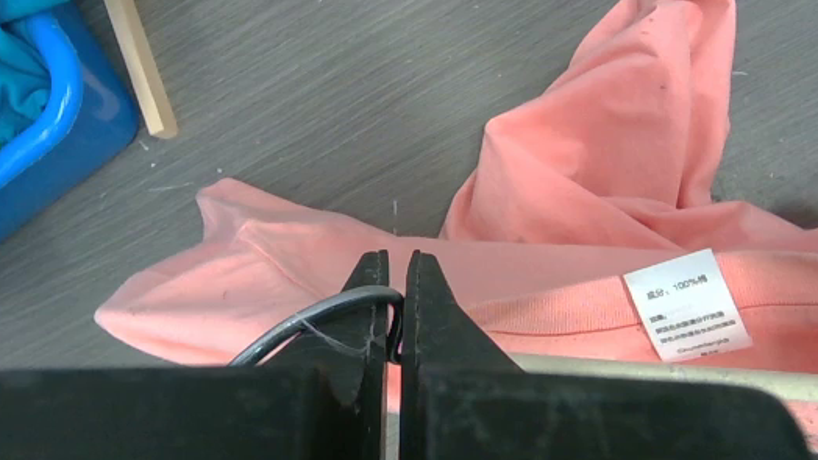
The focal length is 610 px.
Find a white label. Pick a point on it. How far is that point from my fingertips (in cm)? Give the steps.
Where the fingertips would meet: at (391, 265), depth ≈ 14.9 cm
White label: at (684, 301), depth ≈ 17.0 cm
Forward = object depth - fingertip depth = 17.0 - 14.9 = 2.1 cm
Right of the fingertips ≈ 8.2 cm
Down from the fingertips ≈ 1.3 cm
Total distance = sqrt(forward^2 + right^2 + down^2) = sqrt(2.1^2 + 8.2^2 + 1.3^2) = 8.6 cm
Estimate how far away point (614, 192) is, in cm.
38.5
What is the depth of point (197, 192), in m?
0.46
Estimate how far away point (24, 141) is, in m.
0.35
